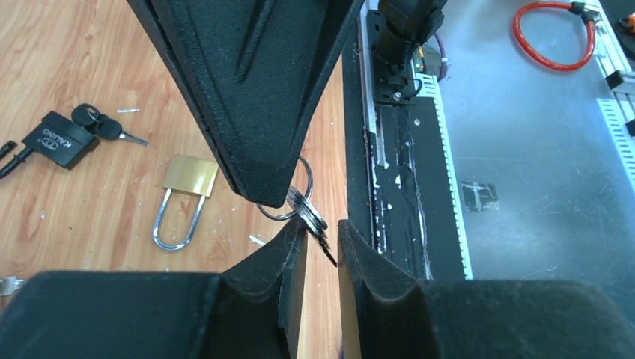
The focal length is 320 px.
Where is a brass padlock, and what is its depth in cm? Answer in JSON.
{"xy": [190, 175], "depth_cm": 39.0}
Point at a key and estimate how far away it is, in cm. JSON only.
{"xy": [108, 130], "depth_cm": 39.6}
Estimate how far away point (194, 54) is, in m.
0.075
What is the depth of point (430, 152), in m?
0.489
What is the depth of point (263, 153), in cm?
8.9
